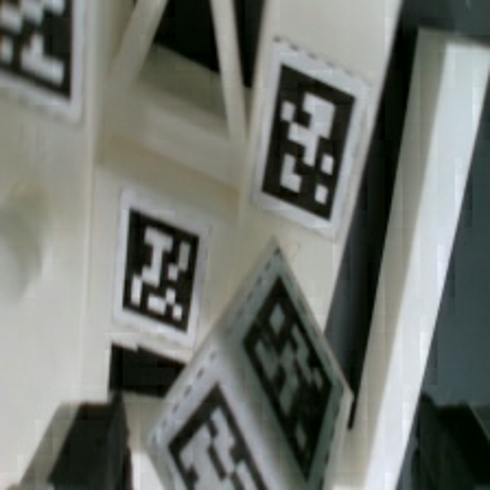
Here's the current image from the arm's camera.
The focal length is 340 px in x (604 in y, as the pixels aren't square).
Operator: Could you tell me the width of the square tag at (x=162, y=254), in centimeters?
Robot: Probably around 2.9 centimeters.
